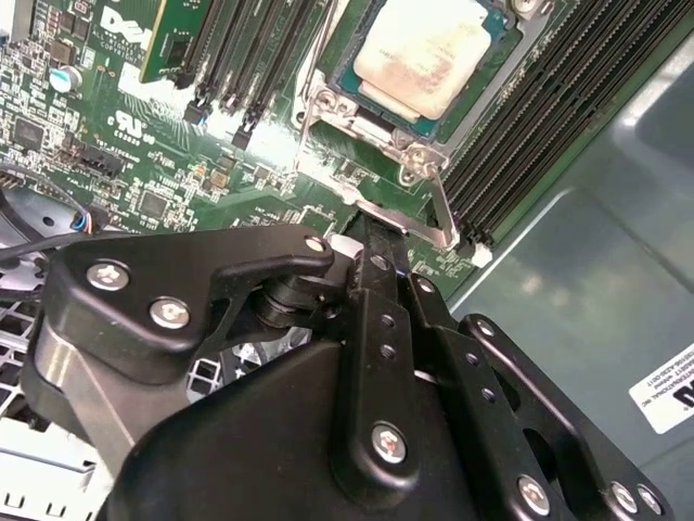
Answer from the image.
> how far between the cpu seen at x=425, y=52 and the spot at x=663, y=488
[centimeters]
about 16.1 cm
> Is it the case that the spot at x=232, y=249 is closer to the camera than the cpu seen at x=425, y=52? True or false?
true
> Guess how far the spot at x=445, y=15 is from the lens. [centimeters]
about 15.8 cm
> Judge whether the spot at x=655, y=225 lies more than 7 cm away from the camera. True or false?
true
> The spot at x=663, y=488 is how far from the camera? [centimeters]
about 11.7 cm
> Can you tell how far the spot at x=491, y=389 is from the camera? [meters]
about 0.087 m
